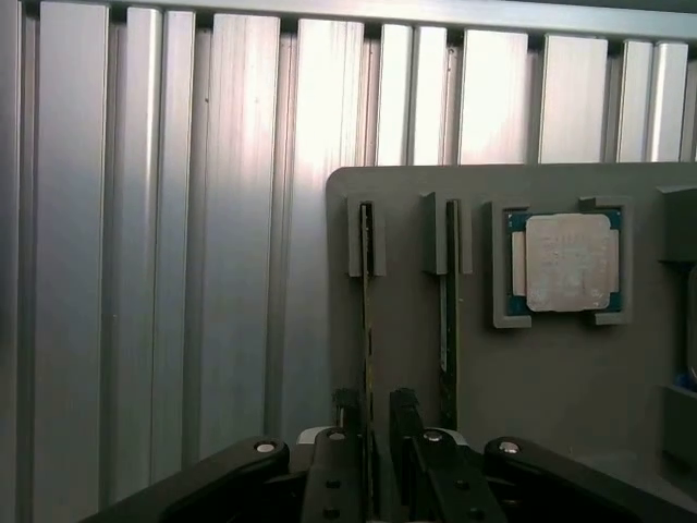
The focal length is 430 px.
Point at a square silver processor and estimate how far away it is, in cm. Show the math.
Position in the image: (572, 260)
Edge pixels: (571, 214), (571, 311)
Size in pixels = 311 - 214 = 97 px
Physical size: about 4.3 cm
Depth = focal length * physical size / size in pixels = 430 * 4.3 / 97 = 19.1 cm
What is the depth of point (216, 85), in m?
0.203
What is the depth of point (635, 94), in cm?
20.9
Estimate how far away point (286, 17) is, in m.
0.205
